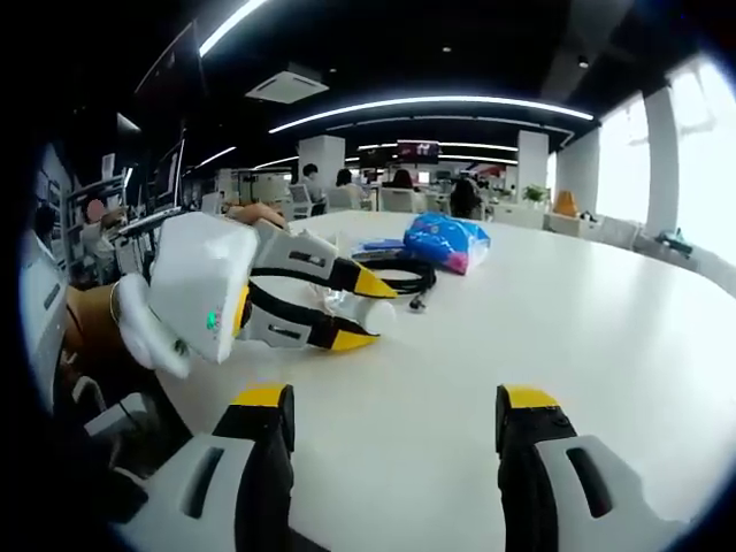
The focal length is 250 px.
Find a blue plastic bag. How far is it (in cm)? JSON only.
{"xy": [455, 244], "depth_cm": 40.4}
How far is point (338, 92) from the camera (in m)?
3.62
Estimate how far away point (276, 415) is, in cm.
7.5
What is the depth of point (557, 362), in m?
0.19
